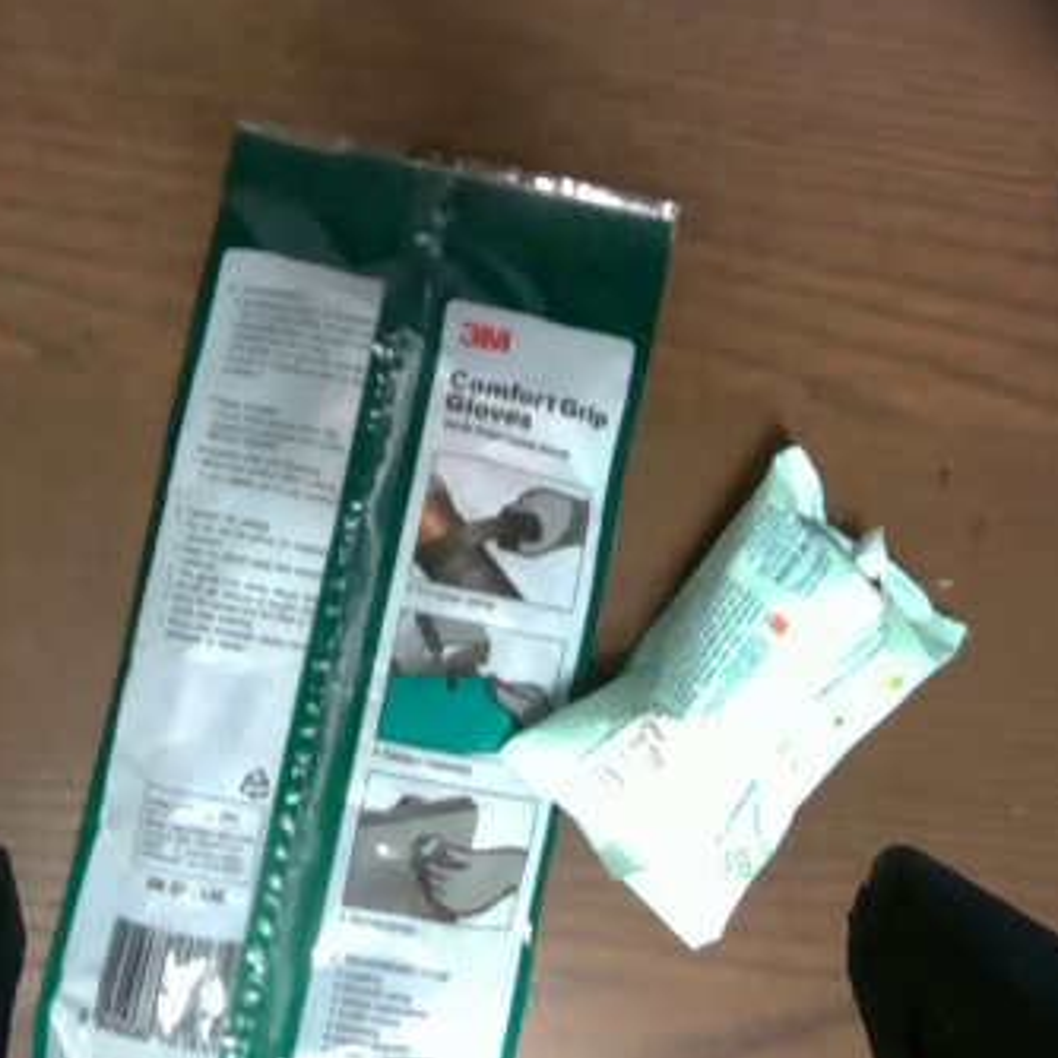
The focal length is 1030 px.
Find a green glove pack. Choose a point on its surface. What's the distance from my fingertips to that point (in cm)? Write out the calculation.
Where the fingertips would meet: at (419, 904), depth: about 9.5 cm
Green glove pack: at (289, 955), depth: about 28.2 cm
Ahead = object depth - fingertip depth = 28.2 - 9.5 = 18.7 cm
Right of the fingertips: about -3.8 cm
Down from the fingertips: about 8.0 cm
Distance = sqrt(ahead^2 + right^2 + down^2) = sqrt(18.7^2 + (-3.8)^2 + 8.0^2) = 20.7 cm
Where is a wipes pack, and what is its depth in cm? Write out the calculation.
Location: (796, 638)
Edges: (599, 855), (886, 551)
Apparent size = sqrt((886 - 599)^2 + (855 - 551)^2) = 418 px
Actual size: about 12.4 cm
Distance from the camera = focal length * actual size / apparent size = 1030 * 12.4 / 418 = 30.6 cm
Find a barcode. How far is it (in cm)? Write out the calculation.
Location: (163, 983)
Edges: (103, 974), (227, 999)
Apparent size = sqrt((227 - 103)^2 + (999 - 974)^2) = 126 px
Actual size: about 3.4 cm
Distance from the camera = focal length * actual size / apparent size = 1030 * 3.4 / 126 = 27.8 cm
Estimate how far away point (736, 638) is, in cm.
28.4
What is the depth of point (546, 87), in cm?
32.5
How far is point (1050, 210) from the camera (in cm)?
33.9
